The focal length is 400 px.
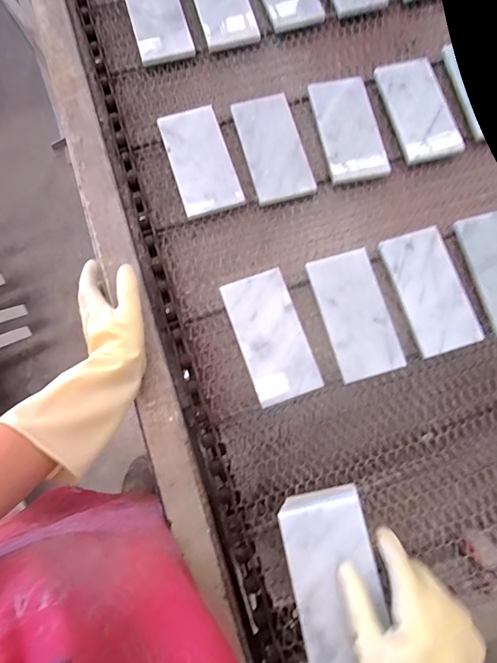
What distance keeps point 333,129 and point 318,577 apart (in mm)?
551

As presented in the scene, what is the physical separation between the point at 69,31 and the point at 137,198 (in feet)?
1.097

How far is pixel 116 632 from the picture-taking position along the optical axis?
26.6 cm

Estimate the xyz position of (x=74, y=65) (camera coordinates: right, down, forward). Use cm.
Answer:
(-26.7, -40.7, 61.7)

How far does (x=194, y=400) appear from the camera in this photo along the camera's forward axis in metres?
0.499

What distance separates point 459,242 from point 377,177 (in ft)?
0.463

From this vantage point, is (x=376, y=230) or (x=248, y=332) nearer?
(x=248, y=332)

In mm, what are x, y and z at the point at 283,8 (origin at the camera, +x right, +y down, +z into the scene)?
(55, -516, 642)

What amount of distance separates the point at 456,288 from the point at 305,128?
0.314 meters

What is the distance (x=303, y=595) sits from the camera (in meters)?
0.371

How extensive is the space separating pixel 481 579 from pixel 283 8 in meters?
0.845

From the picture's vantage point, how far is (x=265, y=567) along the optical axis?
458mm

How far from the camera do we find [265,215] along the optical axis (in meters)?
0.556

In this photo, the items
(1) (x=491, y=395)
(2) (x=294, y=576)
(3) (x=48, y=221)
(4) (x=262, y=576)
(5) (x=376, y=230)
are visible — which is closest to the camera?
(2) (x=294, y=576)

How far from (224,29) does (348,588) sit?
0.747 m

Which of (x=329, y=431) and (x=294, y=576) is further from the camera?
(x=329, y=431)

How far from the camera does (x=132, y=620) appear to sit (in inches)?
11.41

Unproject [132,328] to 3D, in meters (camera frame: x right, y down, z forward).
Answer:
(-0.128, -0.003, 0.444)

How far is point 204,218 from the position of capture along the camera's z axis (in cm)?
55.1

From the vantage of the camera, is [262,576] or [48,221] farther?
[48,221]

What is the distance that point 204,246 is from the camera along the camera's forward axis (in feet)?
1.800

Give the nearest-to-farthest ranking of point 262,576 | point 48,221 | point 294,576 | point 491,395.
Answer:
point 294,576 < point 262,576 < point 491,395 < point 48,221

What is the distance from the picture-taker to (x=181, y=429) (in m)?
0.475
